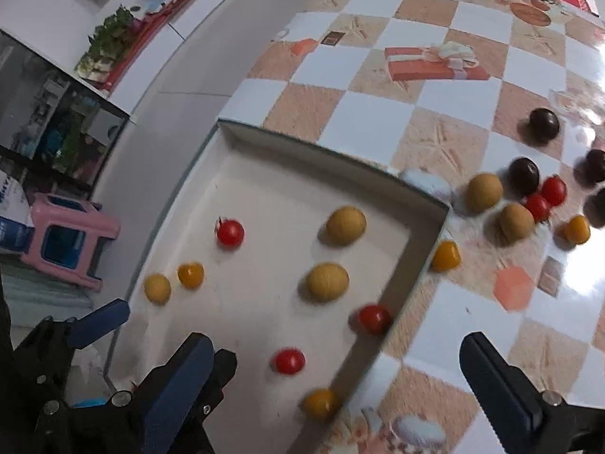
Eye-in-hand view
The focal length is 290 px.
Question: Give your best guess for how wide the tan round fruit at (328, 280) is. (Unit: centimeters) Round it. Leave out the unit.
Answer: 3

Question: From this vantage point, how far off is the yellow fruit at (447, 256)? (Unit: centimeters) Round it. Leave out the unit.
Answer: 18

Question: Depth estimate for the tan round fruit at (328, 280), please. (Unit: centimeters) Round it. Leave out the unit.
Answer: 18

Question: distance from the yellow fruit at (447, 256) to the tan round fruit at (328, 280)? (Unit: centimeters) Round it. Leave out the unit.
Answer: 8

